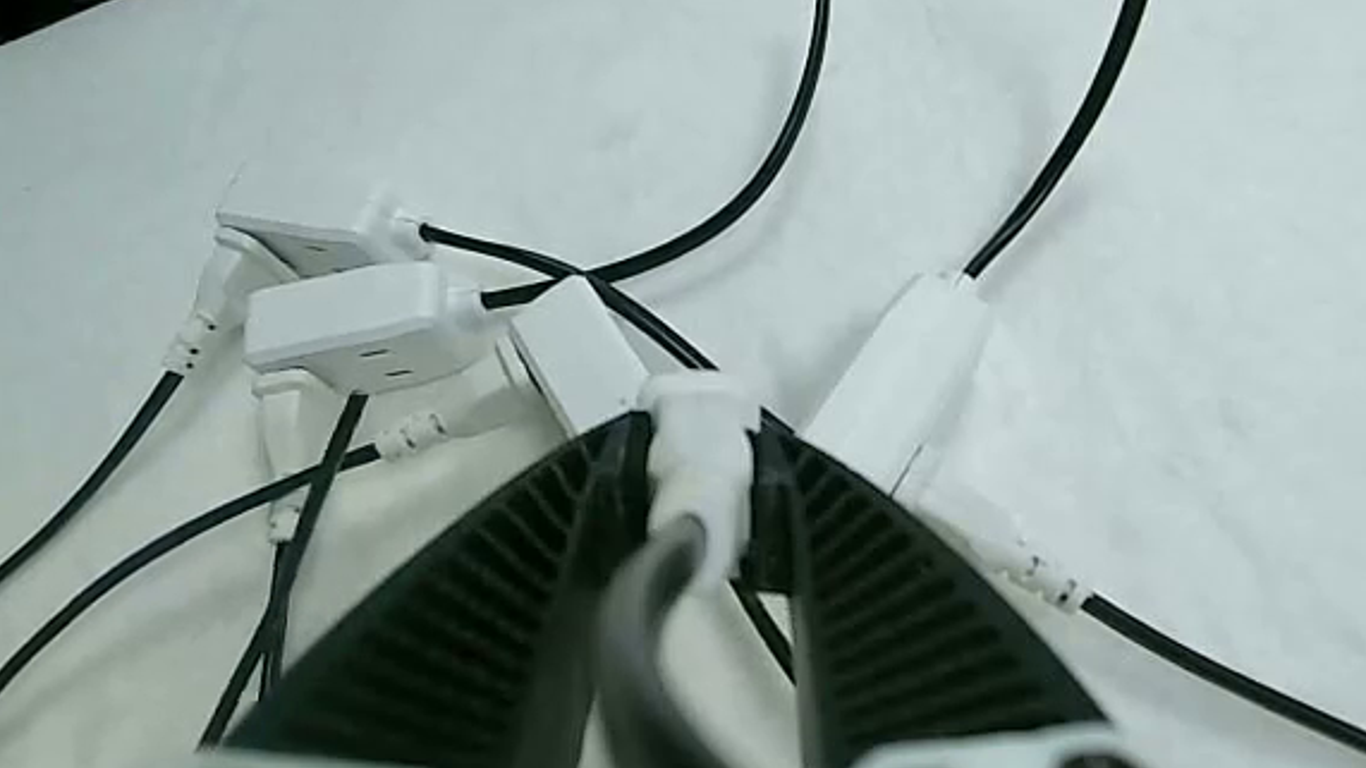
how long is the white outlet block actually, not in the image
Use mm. 53 mm.
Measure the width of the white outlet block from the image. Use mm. 30 mm.
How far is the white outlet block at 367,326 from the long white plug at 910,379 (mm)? 120 mm.
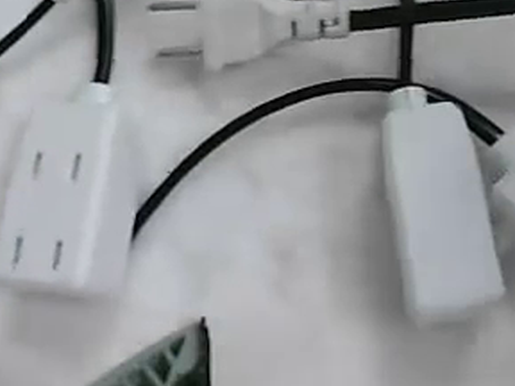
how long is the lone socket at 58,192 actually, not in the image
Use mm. 49 mm.
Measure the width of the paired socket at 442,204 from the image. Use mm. 20 mm.
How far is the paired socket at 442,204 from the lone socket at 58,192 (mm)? 87 mm.
